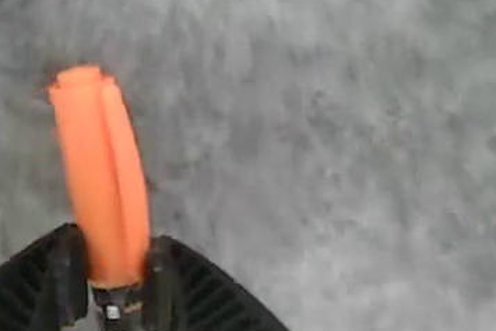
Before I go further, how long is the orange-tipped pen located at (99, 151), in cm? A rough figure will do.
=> 4
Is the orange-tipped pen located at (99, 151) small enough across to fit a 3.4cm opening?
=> yes
